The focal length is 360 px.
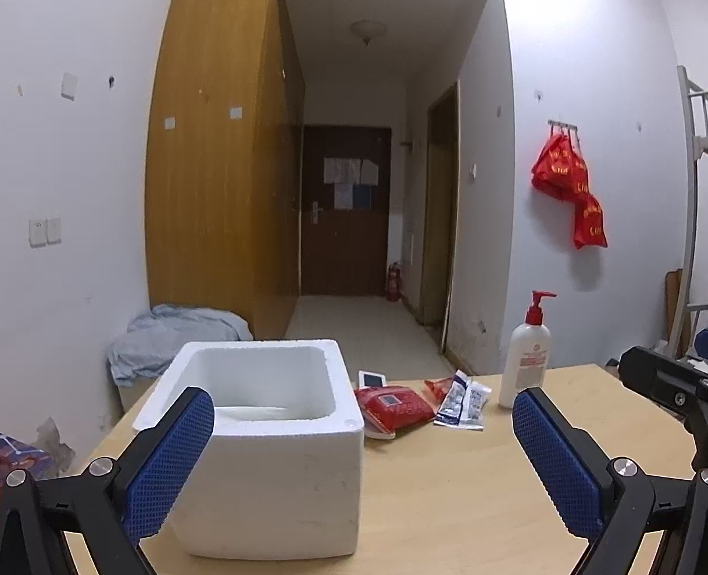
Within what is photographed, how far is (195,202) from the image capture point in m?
1.606

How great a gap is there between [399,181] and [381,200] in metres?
0.325

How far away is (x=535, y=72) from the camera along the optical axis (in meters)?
1.458

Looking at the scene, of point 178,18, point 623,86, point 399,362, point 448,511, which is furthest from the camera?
point 399,362

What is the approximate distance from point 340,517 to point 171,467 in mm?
229

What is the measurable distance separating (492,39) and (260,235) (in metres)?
1.767

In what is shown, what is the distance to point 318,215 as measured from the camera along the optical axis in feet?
13.610

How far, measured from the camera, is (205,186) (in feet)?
5.227

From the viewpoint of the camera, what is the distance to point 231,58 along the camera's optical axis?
1.461 m

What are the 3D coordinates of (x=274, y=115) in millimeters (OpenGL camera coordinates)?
(-503, 1070, -2018)

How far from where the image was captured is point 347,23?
2.276m

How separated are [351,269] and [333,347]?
391.9 cm

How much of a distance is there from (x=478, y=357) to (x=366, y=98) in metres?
3.325

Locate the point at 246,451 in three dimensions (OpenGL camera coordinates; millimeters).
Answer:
(-76, -115, -225)

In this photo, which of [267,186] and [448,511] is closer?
[448,511]

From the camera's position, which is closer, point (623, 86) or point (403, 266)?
point (623, 86)

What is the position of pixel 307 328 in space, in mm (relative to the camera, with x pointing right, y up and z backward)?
(-415, -368, -3192)

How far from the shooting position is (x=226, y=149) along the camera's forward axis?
1.564 metres

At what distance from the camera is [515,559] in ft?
0.806

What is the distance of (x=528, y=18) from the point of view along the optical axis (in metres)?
1.382

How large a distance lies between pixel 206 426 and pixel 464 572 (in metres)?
0.300

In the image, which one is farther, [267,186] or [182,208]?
[267,186]

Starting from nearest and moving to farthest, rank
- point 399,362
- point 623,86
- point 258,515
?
point 258,515 → point 623,86 → point 399,362
